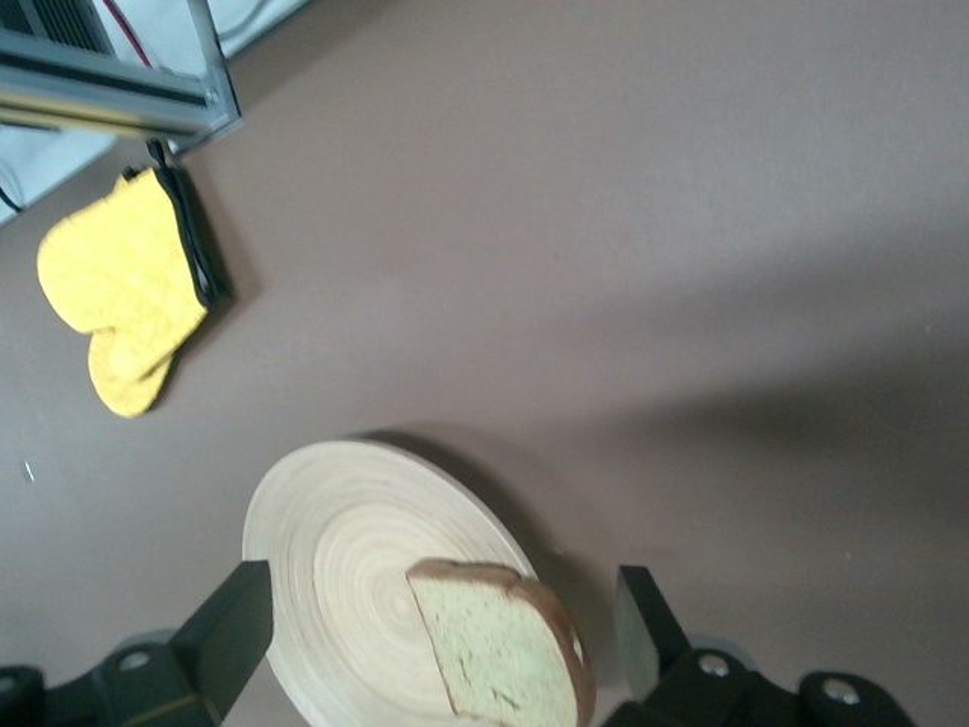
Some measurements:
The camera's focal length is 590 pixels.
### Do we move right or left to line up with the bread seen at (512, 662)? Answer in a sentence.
To center on the bread seen at (512, 662), the arm must translate right.

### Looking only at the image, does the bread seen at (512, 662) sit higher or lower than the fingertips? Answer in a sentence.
The bread seen at (512, 662) is lower in the image.

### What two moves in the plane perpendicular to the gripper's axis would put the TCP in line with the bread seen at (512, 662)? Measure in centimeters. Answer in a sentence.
Aligning the claw with the bread seen at (512, 662) in the tool frame takes 2.8 cm right and 15.4 cm down.

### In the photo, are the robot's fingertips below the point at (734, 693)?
No.

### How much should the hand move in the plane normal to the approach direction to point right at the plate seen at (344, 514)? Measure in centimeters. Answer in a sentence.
In the tool frame, pointing the fingers straight at the plate seen at (344, 514) calls for a shift of 10.4 cm left and 9.7 cm down.

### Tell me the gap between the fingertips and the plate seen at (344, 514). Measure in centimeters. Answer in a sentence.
The plate seen at (344, 514) is located 33.7 cm from the end effector's fingertips.

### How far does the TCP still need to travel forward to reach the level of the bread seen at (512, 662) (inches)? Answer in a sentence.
Projected onto the approach axis, the distance from the fingertips to the bread seen at (512, 662) comes to 7.6 in.

